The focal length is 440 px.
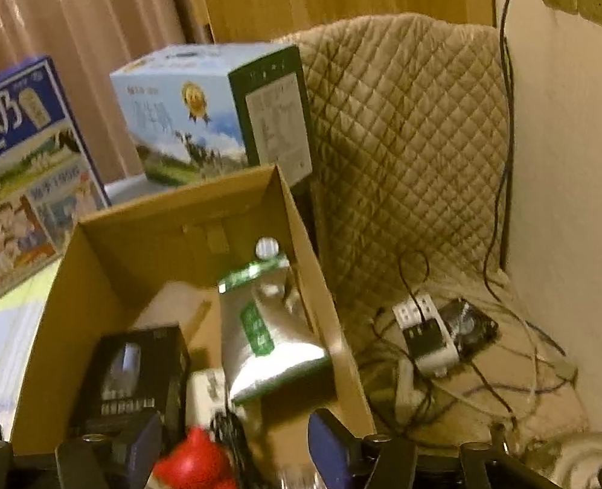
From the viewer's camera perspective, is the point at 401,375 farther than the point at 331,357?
Yes

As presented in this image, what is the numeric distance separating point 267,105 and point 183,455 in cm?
40.6

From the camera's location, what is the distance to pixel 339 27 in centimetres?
65.0

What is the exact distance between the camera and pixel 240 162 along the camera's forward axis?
1.795 feet

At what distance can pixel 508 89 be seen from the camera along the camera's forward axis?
72.2cm

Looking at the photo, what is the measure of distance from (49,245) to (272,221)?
0.35 m

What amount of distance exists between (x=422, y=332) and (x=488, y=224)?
285mm

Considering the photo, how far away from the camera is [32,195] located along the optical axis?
0.54 metres

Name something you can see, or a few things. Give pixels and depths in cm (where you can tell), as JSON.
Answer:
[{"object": "open cardboard box", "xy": [48, 339], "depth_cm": 30.1}, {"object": "black product box", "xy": [133, 375], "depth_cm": 33.4}, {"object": "kettle", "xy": [598, 472], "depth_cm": 36.1}, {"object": "black coiled cable", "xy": [241, 451]}, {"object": "quilted chair", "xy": [404, 146], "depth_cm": 75.0}, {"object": "red horned toy", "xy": [202, 475], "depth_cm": 26.4}]

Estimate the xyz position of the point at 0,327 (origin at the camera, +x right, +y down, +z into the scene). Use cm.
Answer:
(-39.3, 10.0, 49.5)

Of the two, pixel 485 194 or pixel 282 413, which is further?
pixel 485 194

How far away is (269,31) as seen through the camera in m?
0.66

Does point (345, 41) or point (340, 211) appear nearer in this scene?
point (345, 41)

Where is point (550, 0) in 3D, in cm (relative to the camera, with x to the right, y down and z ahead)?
(38.9, -38.1, 54.0)

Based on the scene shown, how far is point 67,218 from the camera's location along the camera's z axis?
0.58 meters

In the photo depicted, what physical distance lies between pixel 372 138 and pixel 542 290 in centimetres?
42.9

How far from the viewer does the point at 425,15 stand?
0.67 m

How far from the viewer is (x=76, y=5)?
1.23 m
